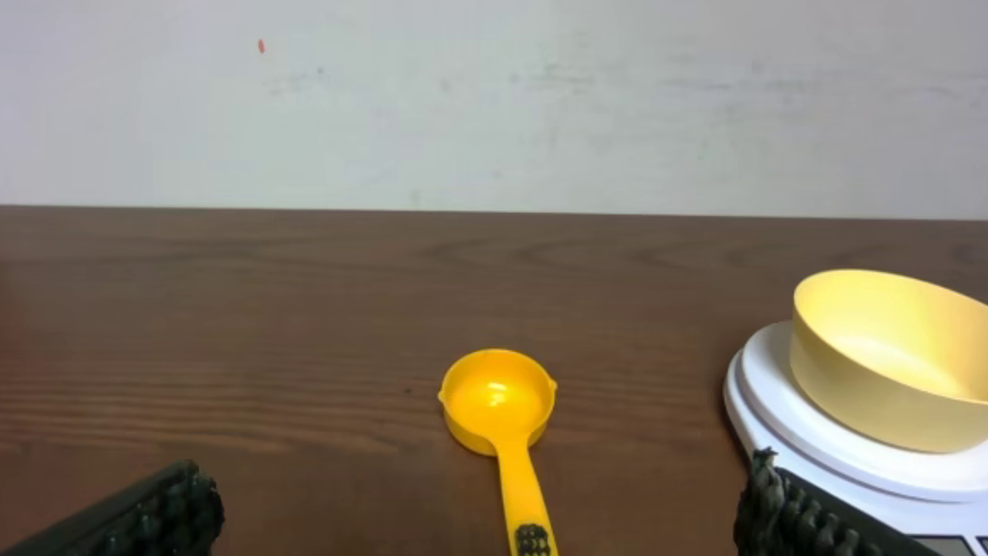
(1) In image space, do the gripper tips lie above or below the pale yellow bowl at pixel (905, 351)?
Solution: below
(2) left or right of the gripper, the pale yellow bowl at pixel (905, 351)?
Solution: right
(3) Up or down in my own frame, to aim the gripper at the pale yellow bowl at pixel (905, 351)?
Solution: down
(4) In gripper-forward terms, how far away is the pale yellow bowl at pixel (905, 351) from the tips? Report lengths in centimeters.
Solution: 21.2 centimeters
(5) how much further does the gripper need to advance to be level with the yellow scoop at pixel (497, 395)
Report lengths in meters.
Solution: 0.218 meters
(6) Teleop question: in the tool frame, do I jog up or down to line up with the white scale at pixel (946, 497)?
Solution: down
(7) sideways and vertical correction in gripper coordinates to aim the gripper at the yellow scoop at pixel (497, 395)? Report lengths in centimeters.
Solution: right 0.9 centimeters, then down 13.4 centimeters
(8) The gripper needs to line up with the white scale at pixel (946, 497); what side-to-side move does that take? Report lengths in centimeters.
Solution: right 22.1 centimeters
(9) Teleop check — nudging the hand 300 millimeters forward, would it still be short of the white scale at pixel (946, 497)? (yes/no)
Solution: no
